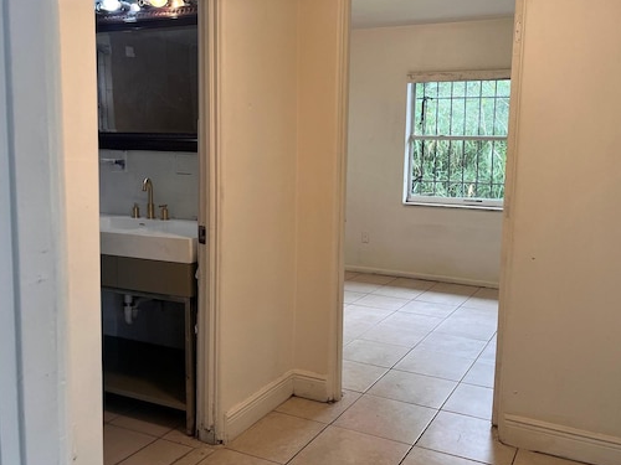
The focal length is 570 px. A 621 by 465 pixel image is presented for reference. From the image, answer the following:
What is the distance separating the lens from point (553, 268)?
237cm

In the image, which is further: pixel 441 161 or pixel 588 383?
pixel 441 161

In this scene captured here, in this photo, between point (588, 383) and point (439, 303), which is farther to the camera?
point (439, 303)

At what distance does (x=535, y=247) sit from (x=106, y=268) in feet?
6.38

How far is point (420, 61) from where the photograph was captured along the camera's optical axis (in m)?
5.33

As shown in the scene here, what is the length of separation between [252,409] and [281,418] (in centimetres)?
16

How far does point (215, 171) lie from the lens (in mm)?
2351

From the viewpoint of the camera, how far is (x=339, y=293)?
9.48 ft

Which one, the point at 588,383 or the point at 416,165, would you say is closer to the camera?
the point at 588,383

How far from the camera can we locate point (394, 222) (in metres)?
5.65

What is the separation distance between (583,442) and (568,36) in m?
1.68

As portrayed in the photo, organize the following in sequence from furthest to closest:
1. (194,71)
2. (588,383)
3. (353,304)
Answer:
(353,304) → (194,71) → (588,383)

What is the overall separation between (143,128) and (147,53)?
410mm

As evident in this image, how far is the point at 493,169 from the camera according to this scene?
5292 mm

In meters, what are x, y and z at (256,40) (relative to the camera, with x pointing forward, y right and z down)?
(2.48, -0.23, -0.84)

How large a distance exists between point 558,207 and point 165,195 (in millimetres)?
1995

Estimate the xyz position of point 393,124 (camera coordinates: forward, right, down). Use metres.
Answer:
(5.55, 0.81, -1.06)

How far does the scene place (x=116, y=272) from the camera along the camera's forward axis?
2.73 meters

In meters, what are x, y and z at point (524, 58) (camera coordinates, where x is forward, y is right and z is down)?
(2.33, 0.89, -0.72)

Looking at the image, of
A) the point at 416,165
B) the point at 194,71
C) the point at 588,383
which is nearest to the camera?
the point at 588,383

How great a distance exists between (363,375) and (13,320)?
9.57 ft

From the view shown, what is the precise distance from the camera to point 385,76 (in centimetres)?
551

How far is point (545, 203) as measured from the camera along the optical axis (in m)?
2.35
